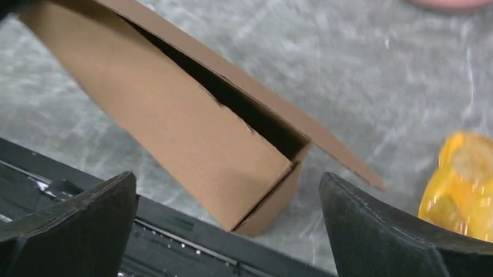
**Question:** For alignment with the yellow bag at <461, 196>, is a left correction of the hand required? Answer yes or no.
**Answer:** no

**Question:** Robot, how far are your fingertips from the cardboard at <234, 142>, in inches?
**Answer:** ~2.4 inches

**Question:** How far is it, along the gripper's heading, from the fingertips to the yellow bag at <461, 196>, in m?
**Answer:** ~0.083 meters

